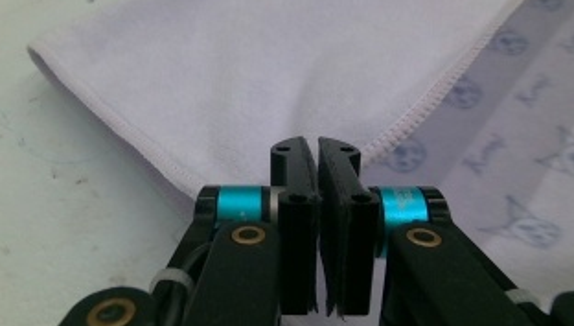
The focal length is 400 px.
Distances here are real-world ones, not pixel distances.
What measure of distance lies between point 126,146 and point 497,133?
17.9 centimetres

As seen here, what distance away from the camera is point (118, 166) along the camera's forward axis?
189mm

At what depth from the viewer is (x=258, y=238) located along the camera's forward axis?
0.07 m

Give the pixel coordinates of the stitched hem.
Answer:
(435,98)

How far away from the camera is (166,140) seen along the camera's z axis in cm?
18.5

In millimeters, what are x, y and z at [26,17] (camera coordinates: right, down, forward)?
(-169, -94, 249)

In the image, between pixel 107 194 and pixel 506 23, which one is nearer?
pixel 107 194

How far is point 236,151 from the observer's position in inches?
7.19

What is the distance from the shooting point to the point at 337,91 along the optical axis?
0.661 feet

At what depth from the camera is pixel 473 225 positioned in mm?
173

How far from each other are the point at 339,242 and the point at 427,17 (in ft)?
0.63

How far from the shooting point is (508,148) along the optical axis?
19.5cm

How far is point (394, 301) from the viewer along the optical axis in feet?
0.24

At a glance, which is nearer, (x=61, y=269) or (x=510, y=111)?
(x=61, y=269)

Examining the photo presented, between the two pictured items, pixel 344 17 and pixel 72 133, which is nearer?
pixel 72 133

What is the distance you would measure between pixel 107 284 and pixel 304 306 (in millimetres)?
107

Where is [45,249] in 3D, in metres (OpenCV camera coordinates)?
(-0.103, 0.037, 0.166)

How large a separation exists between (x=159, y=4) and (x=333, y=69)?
11.1 centimetres
